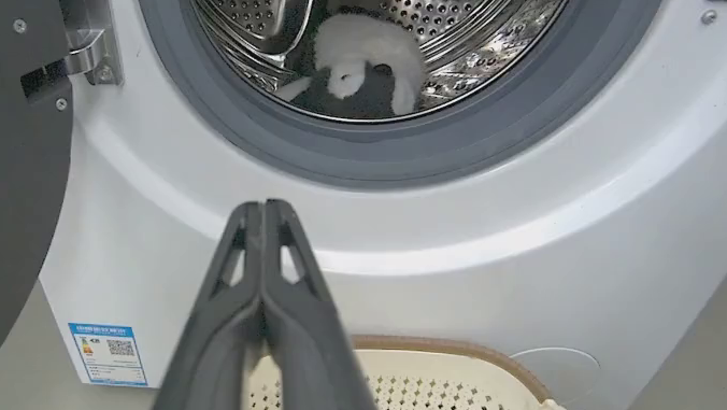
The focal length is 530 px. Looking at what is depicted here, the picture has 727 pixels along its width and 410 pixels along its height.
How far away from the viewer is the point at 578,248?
0.47m

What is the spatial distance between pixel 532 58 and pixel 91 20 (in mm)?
337

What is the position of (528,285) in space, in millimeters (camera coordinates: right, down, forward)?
(138, 69, 492)

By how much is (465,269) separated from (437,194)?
74 millimetres

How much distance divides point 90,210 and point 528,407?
42.2 cm

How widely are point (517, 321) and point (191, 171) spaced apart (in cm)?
32.6

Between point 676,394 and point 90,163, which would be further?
point 676,394

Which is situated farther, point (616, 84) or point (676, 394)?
point (676, 394)

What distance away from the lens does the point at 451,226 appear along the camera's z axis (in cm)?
46.8

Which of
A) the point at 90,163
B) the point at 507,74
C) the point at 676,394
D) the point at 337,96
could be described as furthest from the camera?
the point at 676,394

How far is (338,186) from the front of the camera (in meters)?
0.44

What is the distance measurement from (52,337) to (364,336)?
0.43 m

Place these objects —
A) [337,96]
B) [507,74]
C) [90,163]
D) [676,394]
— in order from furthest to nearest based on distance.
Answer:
[676,394]
[337,96]
[507,74]
[90,163]

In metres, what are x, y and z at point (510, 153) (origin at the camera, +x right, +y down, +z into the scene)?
(0.109, -0.040, 0.429)

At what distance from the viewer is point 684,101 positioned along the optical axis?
407 mm

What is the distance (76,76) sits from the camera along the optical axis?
34.9 cm

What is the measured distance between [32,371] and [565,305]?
0.61 m

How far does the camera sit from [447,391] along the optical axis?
0.55 metres

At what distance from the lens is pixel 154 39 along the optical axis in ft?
1.13

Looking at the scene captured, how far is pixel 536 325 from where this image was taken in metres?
0.53

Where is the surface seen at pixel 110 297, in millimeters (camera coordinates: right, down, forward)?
(-246, 92, 480)

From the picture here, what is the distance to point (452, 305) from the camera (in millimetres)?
504

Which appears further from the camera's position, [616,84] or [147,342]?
[147,342]
